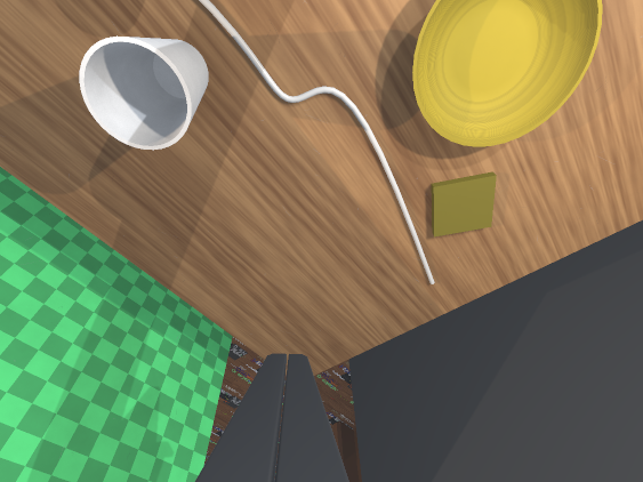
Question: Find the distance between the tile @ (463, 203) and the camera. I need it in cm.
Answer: About 41.1 cm.

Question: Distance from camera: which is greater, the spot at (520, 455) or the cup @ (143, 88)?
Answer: The spot at (520, 455), by depth.

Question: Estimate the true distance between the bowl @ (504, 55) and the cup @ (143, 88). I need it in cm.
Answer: Somewhere around 32.4 cm.

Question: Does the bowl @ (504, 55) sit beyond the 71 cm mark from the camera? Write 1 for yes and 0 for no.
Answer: 0

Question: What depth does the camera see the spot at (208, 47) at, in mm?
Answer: Its depth is about 324 mm.

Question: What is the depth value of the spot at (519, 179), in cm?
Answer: It's roughly 40.6 cm from the lens.

